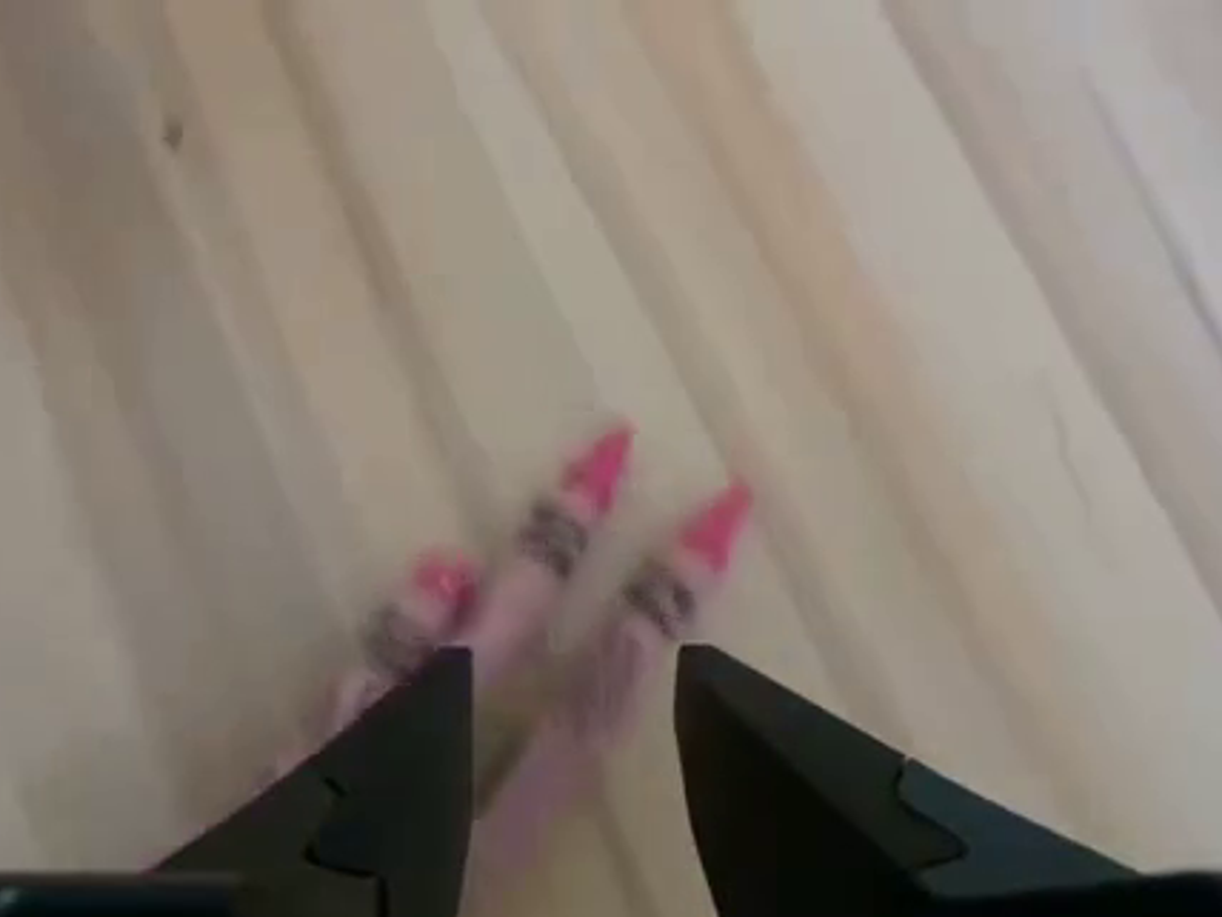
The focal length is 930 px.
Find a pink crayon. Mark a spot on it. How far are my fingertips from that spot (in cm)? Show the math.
Where the fingertips would meet: pixel (591, 679), depth ~ 10.9 cm
Pink crayon: pixel (678, 581), depth ~ 12.7 cm
Ahead = object depth - fingertip depth = 12.7 - 10.9 = 1.8 cm
Right of the fingertips ~ 1.4 cm
Down from the fingertips ~ -1.0 cm
Total distance = sqrt(ahead**2 + right**2 + down**2) = sqrt(1.8**2 + 1.4**2 + (-1.0)**2) = 2.5 cm
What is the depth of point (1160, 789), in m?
0.128
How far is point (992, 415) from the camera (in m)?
0.136
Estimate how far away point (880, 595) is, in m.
0.131
